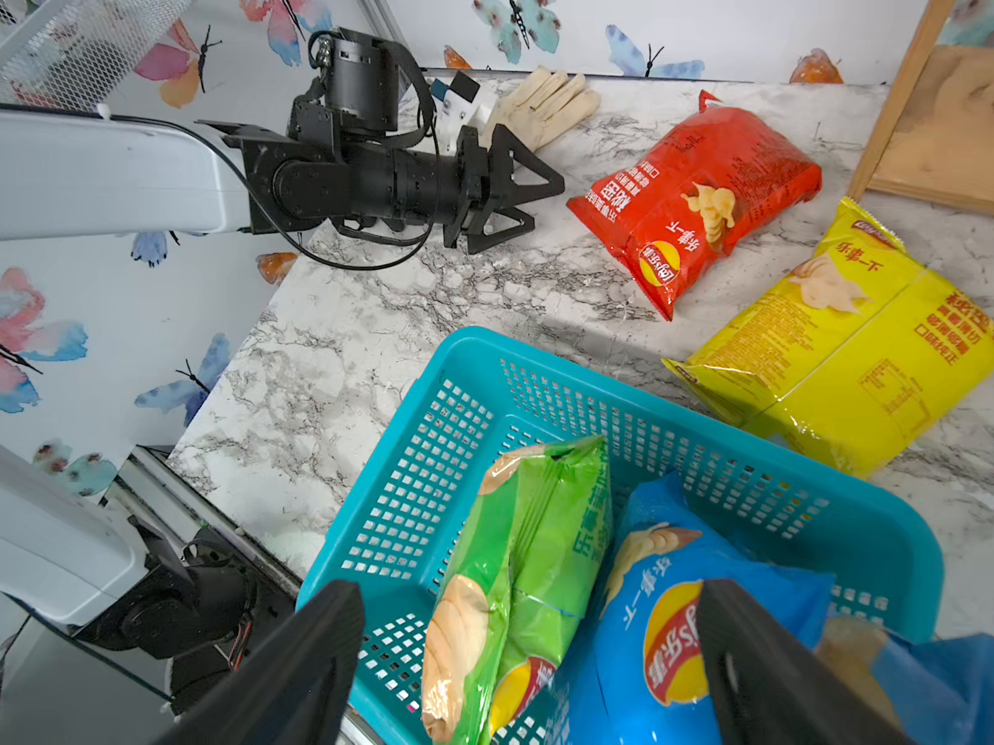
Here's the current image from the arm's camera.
Q1. In a left-right mirrored copy of this photo, which side shows the red bag at (724,151), left or right?
A1. left

Q2. If the photo were flipped horizontally, which side would the red bag at (724,151) be on, left or right?
A2. left

